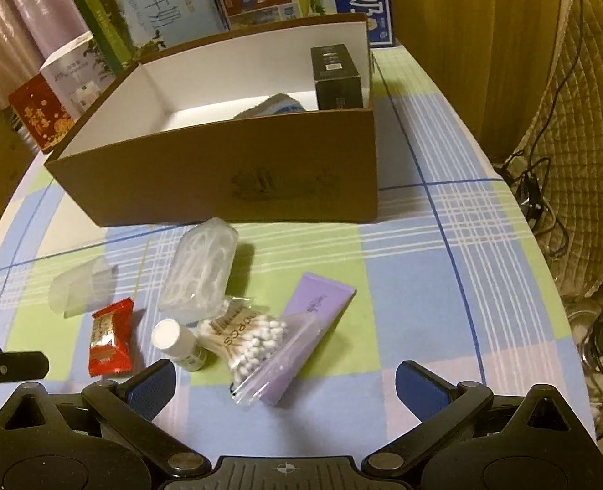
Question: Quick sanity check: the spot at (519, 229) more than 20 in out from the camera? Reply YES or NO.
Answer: NO

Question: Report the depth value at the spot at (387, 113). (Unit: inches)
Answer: 15.7 in

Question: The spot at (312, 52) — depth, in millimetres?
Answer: 362 mm

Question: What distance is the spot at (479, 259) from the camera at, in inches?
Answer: 10.3 in

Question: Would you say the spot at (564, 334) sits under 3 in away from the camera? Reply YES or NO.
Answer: NO

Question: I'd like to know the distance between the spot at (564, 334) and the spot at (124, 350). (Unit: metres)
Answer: 0.364 m

